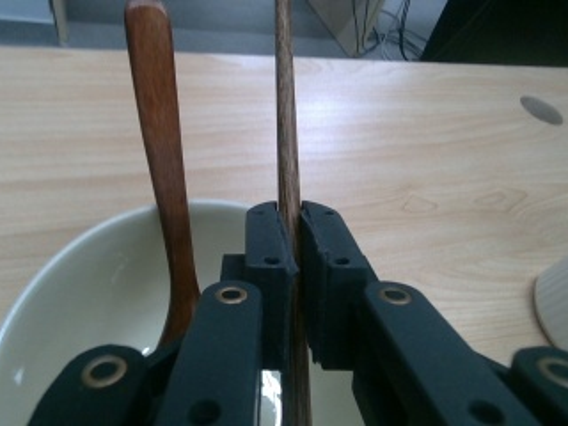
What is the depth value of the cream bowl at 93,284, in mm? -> 124 mm
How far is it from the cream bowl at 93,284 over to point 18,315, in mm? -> 27 mm
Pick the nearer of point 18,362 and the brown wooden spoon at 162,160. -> point 18,362
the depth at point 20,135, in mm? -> 219 mm
